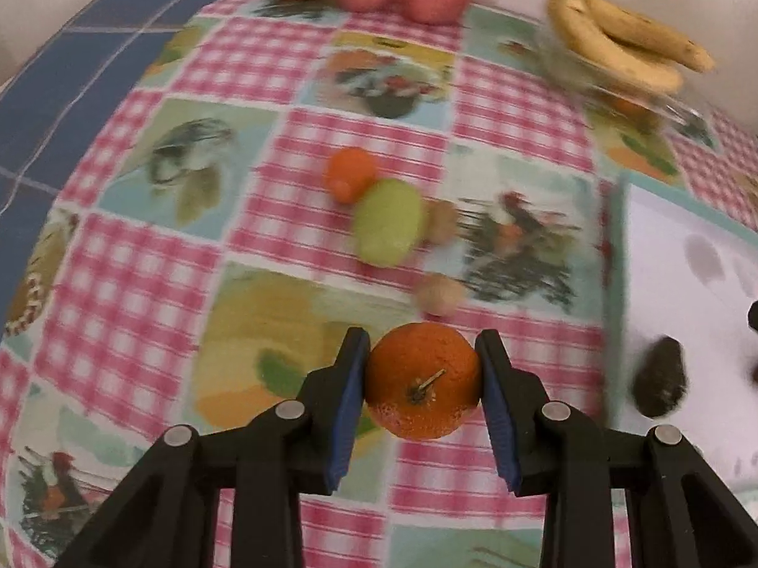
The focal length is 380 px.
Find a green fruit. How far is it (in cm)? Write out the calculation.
Location: (388, 217)
Edges: (381, 266), (395, 179)
Apparent size = √((395 − 381)² + (266 − 179)²) = 88 px
Real size ≈ 5.0 cm
Depth = focal length × real size ÷ apparent size = 380 × 5.0 ÷ 88 = 21.6 cm
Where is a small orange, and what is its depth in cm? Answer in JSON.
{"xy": [423, 371], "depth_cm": 9.7}
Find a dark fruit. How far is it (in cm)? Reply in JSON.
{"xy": [660, 379], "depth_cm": 18.7}
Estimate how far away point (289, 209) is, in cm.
23.7
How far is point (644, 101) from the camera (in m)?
0.307
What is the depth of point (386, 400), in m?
0.098
